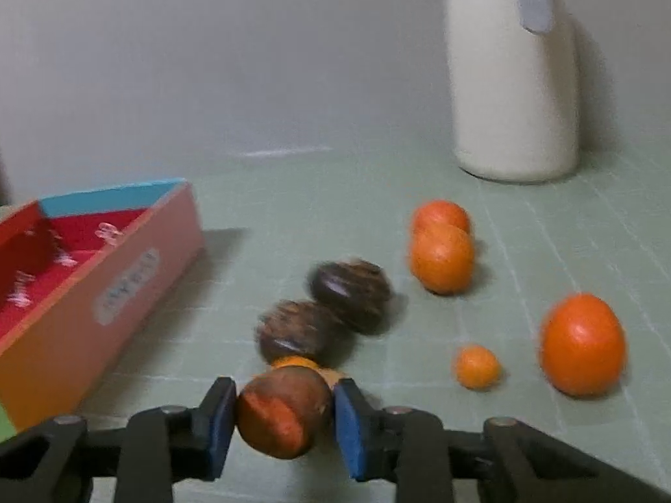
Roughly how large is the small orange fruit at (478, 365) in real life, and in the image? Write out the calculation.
Actual span ≈ 2.0 cm
Endpoints: (464, 388), (489, 350)
Apparent span = √((489 - 464)² + (388 - 350)²) = 45 px
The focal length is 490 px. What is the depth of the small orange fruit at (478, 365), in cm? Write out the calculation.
Depth = focal length · actual span / apparent span = 490 · 2.0 / 45 = 21.8 cm
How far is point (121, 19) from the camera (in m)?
0.58
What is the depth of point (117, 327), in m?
0.28
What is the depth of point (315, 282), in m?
0.26
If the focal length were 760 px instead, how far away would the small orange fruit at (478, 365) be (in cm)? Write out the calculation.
Depth = focal length · actual span / apparent span = 760 · 2.0 / 45 = 33.8 cm
